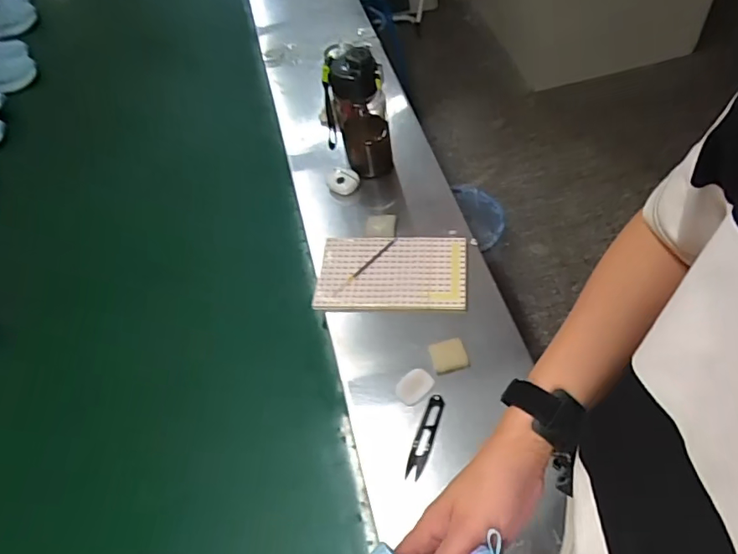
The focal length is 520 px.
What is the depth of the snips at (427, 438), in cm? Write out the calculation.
Edges: (440, 395), (413, 479)
Real span ~ 10.5 cm
Span in the image = sqrt((440 - 413)**2 + (479 - 395)**2) = 88 px
Depth = focal length * real span / span in the image = 520 * 10.5 / 88 = 62.0 cm
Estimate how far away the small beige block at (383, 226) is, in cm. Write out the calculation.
Edges: (365, 226), (396, 226)
Real span ~ 4.8 cm
Span in the image = 396 - 365 = 31 px
Depth = focal length * real span / span in the image = 520 * 4.8 / 31 = 80.5 cm
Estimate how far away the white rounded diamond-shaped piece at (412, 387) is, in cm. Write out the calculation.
Edges: (399, 401), (428, 372)
Real span ~ 5.2 cm
Span in the image = sqrt((428 - 399)**2 + (401 - 372)**2) = 41 px
Depth = focal length * real span / span in the image = 520 * 5.2 / 41 = 66.0 cm
